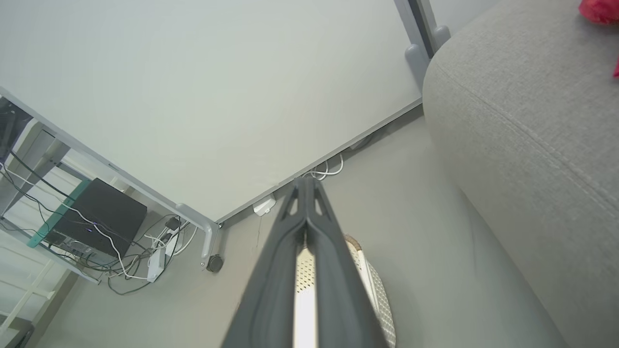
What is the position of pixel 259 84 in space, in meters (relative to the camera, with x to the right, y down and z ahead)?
(-0.132, -0.241, 0.650)

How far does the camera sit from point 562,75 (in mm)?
193

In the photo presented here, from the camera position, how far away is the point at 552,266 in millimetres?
197

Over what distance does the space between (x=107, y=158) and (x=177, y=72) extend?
0.414 meters

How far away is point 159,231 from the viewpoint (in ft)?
5.016

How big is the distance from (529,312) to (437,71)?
413 mm

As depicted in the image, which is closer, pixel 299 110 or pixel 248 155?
pixel 299 110

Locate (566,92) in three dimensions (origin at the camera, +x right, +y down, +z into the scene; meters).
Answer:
(0.217, -0.067, 0.185)

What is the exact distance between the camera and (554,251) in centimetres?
18.7

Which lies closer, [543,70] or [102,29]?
[543,70]

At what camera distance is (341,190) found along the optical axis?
2.588ft

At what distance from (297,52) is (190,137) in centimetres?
41.4

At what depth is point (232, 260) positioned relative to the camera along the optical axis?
2.947ft

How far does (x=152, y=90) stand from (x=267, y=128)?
328 millimetres

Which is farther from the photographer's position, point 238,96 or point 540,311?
point 238,96

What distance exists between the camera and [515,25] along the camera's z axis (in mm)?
262

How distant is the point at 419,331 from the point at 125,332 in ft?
4.241

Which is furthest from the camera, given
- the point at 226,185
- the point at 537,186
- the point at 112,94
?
the point at 226,185

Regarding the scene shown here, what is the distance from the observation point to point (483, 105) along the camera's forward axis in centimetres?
25.4

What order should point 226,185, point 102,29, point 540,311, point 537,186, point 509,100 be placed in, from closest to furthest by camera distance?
point 537,186 < point 509,100 < point 540,311 < point 102,29 < point 226,185

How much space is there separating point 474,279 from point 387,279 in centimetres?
17.1

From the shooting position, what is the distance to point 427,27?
596 millimetres

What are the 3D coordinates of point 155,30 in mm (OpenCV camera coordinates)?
(-360, -336, 544)
